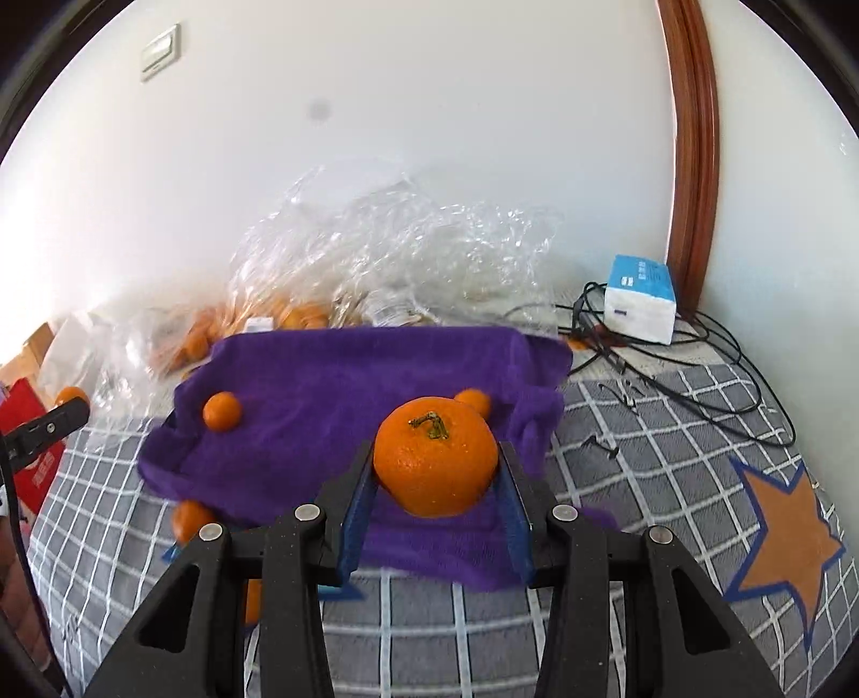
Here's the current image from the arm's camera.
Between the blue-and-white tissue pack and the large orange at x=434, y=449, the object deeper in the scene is the blue-and-white tissue pack.
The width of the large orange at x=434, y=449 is 3.8 cm.
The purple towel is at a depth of 30.1 cm.
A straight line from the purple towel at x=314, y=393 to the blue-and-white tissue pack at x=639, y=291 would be 35.6 cm long.
